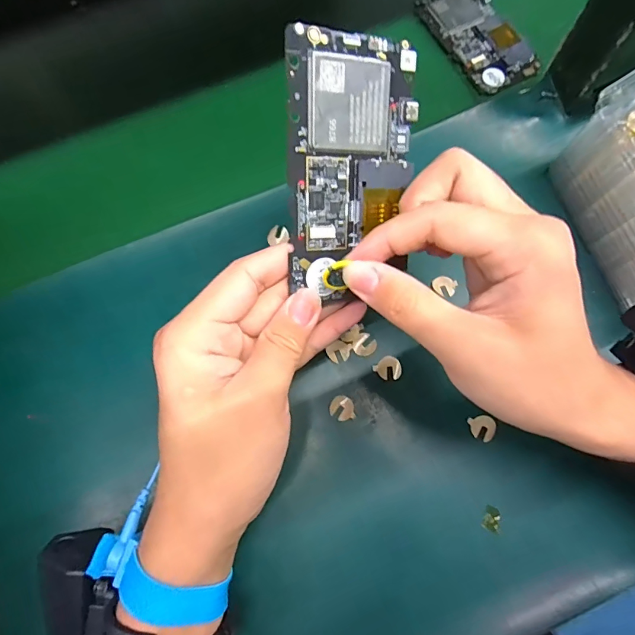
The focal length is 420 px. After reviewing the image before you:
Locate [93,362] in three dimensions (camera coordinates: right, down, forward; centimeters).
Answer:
(-17.5, 3.5, 32.7)

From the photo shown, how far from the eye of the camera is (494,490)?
0.283 meters

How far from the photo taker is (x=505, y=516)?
10.99 inches

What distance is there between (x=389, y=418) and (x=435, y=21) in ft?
1.227

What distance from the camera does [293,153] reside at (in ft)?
0.642

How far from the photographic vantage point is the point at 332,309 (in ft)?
0.771

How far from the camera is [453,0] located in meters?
0.401

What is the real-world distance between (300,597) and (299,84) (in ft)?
0.987

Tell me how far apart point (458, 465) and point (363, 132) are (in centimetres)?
22.4

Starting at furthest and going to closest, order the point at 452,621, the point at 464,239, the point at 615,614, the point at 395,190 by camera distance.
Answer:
the point at 615,614, the point at 452,621, the point at 395,190, the point at 464,239

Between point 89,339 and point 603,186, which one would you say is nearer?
point 603,186

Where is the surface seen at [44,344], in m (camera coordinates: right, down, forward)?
(-0.203, 0.020, 0.311)

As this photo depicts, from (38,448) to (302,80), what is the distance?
0.997 feet

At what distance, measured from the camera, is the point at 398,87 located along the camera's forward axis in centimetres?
20.5

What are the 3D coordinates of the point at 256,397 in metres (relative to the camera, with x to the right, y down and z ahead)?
(-0.028, 0.036, 0.188)

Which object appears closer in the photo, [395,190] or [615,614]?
[395,190]

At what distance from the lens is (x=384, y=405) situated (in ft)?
0.996

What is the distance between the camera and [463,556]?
277mm

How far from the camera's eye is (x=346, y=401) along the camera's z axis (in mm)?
301

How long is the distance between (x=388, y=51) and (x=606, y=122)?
0.582 ft

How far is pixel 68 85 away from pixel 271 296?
534mm

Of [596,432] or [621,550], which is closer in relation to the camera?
[596,432]

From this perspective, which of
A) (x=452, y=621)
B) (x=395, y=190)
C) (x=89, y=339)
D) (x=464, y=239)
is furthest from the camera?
(x=89, y=339)
